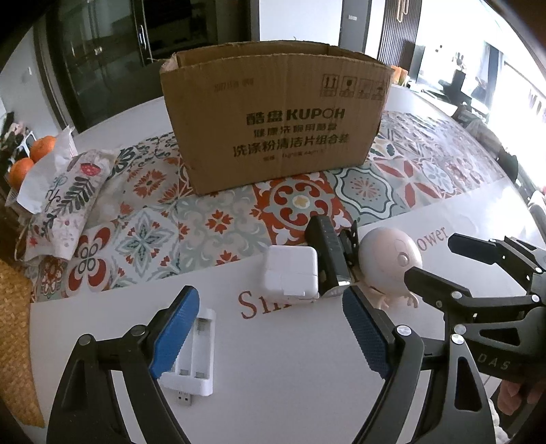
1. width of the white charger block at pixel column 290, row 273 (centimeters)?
Probably around 4 centimeters.
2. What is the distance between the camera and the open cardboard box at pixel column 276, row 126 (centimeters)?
Close to 18 centimeters.
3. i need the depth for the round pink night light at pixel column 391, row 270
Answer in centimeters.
Around 15 centimeters.
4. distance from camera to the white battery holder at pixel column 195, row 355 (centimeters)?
14 centimeters.
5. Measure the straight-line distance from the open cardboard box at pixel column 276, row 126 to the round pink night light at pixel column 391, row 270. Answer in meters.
My estimate is 0.17 meters.
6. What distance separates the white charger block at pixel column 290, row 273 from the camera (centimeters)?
Estimated at 16 centimeters.
